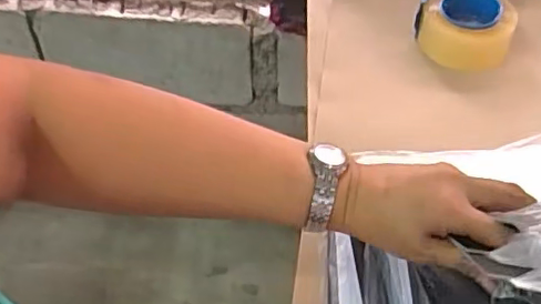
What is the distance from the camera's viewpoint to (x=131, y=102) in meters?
0.394

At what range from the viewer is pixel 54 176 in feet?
1.257

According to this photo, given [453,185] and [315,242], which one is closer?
[453,185]

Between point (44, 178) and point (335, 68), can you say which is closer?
point (44, 178)

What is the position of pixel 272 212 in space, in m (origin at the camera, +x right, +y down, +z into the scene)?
(0.001, 0.041, 0.420)

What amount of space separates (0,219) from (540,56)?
121.7 centimetres

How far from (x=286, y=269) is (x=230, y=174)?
1.029 metres

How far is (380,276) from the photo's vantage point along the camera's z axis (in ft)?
1.797

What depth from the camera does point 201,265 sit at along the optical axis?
141.5 centimetres

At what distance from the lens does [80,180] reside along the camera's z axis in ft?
1.271

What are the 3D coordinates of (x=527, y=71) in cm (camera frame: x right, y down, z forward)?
(32.4, -10.3, 76.2)

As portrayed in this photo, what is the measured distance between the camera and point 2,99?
0.364 meters

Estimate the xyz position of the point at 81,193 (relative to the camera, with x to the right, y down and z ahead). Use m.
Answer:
(-0.113, 0.026, 0.393)

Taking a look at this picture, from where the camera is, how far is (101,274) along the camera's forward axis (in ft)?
4.669

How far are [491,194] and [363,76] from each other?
0.402m

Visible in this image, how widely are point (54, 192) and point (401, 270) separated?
0.307m

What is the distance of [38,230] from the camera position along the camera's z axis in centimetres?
149.0

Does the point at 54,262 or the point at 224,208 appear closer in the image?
the point at 224,208

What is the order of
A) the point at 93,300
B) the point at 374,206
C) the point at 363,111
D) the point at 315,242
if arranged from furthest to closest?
the point at 93,300, the point at 363,111, the point at 315,242, the point at 374,206

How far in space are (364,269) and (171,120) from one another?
248 millimetres

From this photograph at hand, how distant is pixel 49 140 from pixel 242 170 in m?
0.115

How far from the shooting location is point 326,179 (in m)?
0.417

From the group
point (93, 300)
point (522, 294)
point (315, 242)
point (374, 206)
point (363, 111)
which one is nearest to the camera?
point (522, 294)
